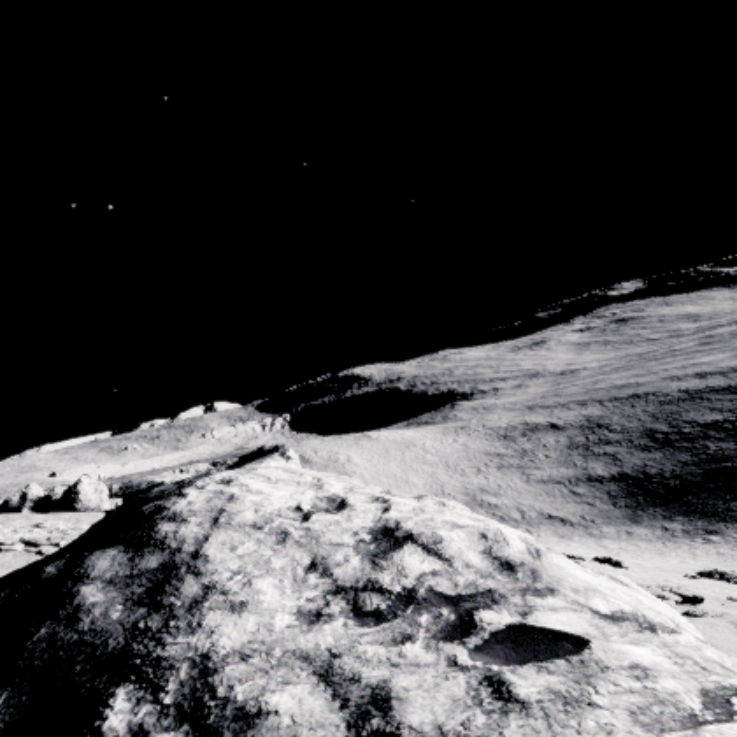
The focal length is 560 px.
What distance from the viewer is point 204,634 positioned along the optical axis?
487 cm

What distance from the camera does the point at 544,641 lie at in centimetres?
475

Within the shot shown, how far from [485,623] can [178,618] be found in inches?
117

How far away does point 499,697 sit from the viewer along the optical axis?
389 cm

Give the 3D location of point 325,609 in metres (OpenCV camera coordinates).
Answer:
(-0.44, 2.52, 5.51)

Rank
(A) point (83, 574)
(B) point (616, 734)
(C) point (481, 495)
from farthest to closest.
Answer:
1. (C) point (481, 495)
2. (A) point (83, 574)
3. (B) point (616, 734)

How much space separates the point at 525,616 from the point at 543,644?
69 cm

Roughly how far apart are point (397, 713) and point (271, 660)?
4.27ft

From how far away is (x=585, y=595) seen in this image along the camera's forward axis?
6246 millimetres

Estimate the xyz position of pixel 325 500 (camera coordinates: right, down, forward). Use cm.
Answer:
(-63, 203, 812)

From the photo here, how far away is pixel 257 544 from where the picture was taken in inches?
255

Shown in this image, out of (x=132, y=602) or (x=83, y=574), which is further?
(x=83, y=574)

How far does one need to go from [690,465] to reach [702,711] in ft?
264

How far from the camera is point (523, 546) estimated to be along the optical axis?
7.10 m

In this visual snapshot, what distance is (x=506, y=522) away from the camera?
66855 millimetres

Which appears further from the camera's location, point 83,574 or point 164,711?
point 83,574

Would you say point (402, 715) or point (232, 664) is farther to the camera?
point (232, 664)

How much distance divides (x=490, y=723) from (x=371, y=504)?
457cm

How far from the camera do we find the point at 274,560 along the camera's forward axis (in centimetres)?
622

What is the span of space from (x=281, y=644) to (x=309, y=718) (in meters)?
1.03

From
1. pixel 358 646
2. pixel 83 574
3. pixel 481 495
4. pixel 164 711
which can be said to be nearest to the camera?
pixel 164 711

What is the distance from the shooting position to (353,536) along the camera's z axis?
697 centimetres

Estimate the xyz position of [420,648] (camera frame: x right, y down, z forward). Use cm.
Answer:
(47, 259, 488)
